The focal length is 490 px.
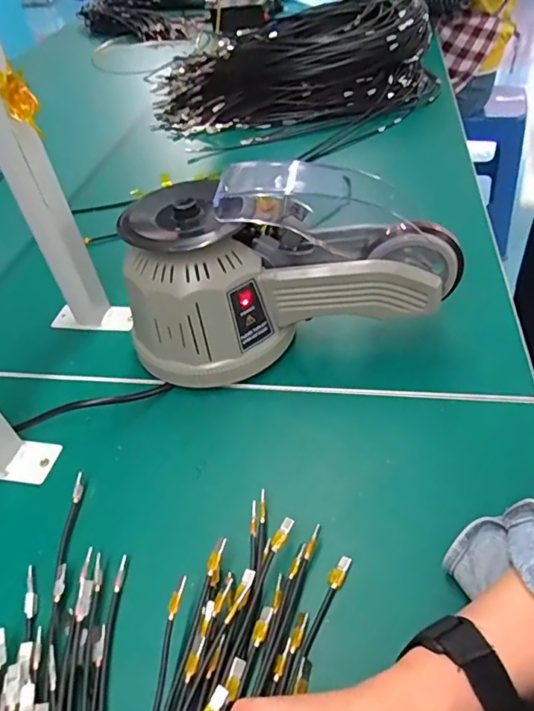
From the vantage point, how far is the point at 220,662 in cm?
30.0

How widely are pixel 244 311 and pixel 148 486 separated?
0.172m

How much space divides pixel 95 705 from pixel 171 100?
103.8cm

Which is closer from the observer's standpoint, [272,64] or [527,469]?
[527,469]

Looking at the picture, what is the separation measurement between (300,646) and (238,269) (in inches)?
10.90

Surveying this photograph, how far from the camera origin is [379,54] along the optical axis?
87.8 centimetres

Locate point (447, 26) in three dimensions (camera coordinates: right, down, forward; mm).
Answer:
(498, -910, 1368)

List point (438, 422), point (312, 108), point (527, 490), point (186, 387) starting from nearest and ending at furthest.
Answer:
point (527, 490)
point (438, 422)
point (186, 387)
point (312, 108)

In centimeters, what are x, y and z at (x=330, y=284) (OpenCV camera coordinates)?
(5.4, -6.1, 42.1)

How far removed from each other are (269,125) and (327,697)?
3.016 ft

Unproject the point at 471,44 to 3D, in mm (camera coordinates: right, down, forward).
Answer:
(565, -860, 1366)

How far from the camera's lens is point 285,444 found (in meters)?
0.435

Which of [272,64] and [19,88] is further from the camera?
[272,64]

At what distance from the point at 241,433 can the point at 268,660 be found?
0.185 m

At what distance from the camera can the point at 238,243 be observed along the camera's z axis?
0.415 metres

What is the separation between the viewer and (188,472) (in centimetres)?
43.3

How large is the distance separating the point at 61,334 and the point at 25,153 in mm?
204

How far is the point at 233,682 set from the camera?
28.9 cm

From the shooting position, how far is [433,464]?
40.7 cm

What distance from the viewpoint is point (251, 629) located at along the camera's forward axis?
31.2 centimetres

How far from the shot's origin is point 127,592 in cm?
38.1

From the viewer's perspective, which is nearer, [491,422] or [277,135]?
[491,422]

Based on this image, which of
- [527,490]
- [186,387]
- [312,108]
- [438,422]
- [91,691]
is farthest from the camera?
[312,108]
